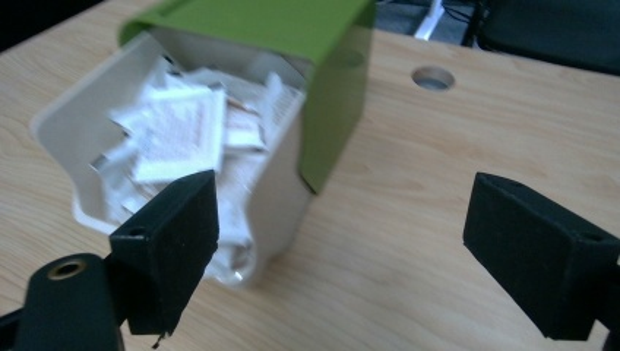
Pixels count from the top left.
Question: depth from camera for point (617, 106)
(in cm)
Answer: Somewhere near 33.7 cm.

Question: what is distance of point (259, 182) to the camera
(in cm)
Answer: Approximately 15.8 cm.

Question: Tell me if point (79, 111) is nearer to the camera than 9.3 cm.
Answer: no

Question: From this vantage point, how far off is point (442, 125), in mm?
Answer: Approximately 326 mm.

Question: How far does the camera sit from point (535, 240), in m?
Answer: Close to 0.069 m.

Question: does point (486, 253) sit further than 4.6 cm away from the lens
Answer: yes

